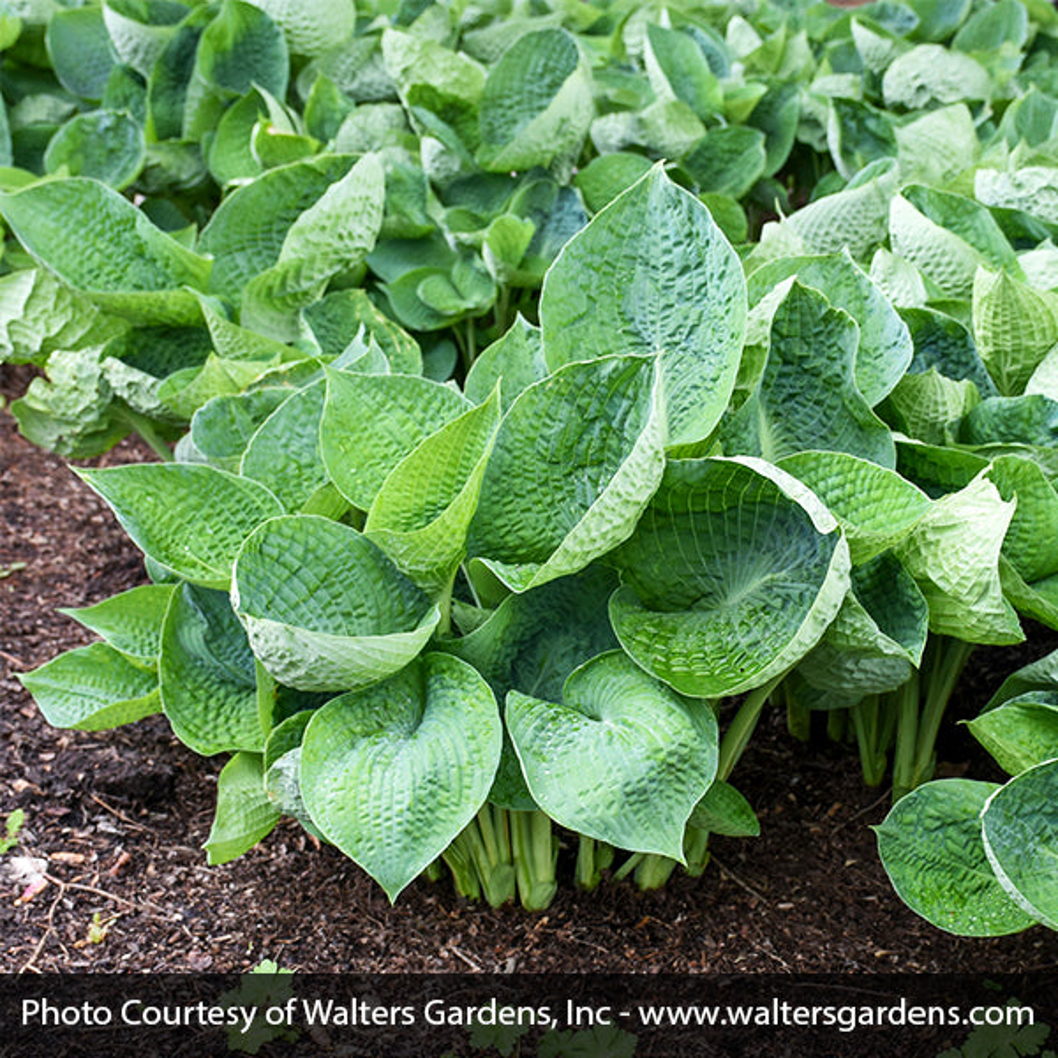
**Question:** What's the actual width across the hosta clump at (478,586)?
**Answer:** 71 cm

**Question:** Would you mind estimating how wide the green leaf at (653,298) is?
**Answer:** 20 cm

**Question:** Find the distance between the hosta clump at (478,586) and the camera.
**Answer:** 197 cm

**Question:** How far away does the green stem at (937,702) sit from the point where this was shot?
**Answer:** 220 cm

